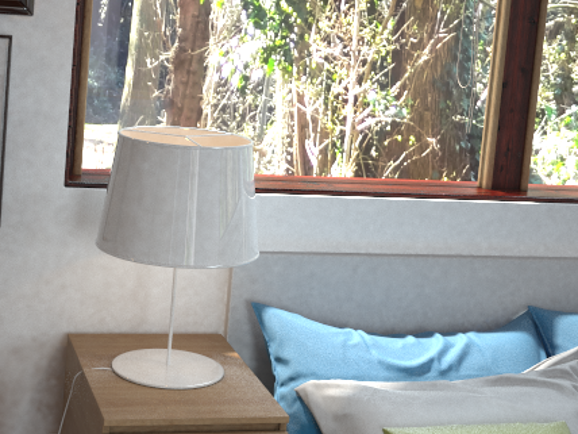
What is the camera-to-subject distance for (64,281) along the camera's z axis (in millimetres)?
3155

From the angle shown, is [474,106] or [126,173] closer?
[126,173]

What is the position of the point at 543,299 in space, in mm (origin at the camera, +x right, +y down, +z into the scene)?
(747, 237, 3585)

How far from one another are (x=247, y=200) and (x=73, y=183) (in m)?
0.58

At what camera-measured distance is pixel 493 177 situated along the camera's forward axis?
12.0 ft

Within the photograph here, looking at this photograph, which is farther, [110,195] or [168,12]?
[168,12]

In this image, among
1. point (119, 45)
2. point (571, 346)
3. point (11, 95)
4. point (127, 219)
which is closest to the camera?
point (127, 219)

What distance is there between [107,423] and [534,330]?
1414 mm

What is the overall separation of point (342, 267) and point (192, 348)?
19.7 inches

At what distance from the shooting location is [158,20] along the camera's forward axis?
322 cm

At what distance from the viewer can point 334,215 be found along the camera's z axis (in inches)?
132

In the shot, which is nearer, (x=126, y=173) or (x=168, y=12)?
(x=126, y=173)

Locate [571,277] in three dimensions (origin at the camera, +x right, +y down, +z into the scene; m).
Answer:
(0.83, 0.17, 3.60)

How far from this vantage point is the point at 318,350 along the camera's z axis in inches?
123

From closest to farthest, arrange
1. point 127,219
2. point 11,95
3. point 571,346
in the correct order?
point 127,219 → point 11,95 → point 571,346

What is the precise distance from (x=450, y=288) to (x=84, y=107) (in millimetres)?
1176

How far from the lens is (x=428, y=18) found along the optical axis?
3474mm

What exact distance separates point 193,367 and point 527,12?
150 centimetres

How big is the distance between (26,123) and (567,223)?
164 centimetres

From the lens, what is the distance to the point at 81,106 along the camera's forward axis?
319cm

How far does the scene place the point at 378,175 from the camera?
353 cm

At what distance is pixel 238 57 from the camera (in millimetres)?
3318

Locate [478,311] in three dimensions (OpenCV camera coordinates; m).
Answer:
(0.55, 0.27, 3.53)
